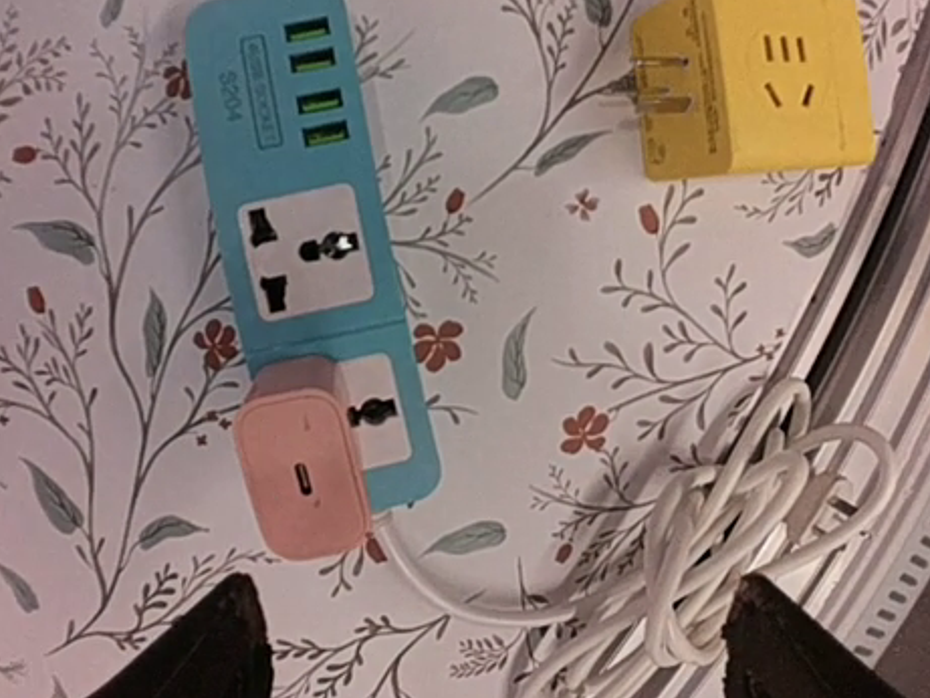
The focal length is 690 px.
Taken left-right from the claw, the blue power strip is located 5.3 cm left.
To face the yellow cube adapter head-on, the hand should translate 7.2 cm right and 6.1 cm up.
